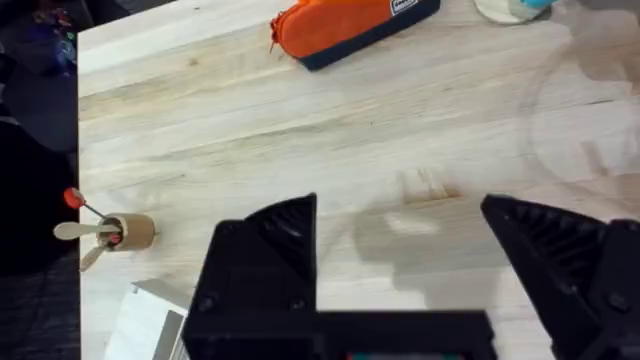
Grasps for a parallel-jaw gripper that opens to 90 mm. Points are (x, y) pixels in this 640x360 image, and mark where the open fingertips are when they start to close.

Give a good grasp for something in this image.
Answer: [[106, 208], [129, 256]]

